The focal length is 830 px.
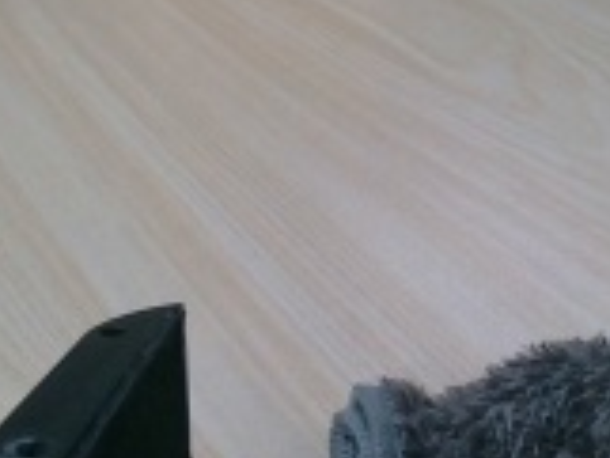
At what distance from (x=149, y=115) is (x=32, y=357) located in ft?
0.300

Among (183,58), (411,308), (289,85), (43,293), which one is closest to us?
(411,308)

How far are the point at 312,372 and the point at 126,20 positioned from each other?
0.174 meters

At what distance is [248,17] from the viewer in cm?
29.1

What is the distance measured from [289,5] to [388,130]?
8.0cm

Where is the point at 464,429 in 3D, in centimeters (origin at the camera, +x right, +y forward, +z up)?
(2.7, 13.5, -3.4)

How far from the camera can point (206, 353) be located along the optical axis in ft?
0.621

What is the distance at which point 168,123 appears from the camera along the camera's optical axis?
0.840 feet

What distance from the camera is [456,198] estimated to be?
21.1 cm

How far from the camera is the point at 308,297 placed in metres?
0.196

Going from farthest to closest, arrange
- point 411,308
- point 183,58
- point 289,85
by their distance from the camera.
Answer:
point 183,58, point 289,85, point 411,308

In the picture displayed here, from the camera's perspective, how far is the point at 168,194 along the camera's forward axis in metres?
0.232

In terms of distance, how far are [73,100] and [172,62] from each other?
0.034 m

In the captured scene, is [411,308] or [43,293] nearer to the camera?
[411,308]

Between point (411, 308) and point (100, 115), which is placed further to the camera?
point (100, 115)

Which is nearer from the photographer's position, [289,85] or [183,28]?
[289,85]

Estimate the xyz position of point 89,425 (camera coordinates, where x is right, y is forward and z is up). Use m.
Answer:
(-0.019, 0.072, -0.017)

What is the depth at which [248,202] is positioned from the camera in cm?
22.4

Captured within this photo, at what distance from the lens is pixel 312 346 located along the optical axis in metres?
0.186

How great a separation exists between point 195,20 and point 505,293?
162 millimetres

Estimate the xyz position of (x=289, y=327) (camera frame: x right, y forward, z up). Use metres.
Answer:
(-0.003, 0.191, -0.023)

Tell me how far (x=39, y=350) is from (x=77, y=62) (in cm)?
12.4

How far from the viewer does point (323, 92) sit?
25.3 centimetres
